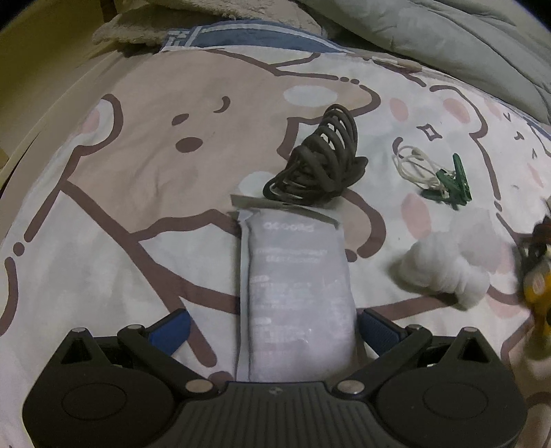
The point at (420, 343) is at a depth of 79 millimeters.
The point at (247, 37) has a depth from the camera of 311 millimeters.
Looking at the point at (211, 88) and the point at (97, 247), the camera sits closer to the point at (97, 247).
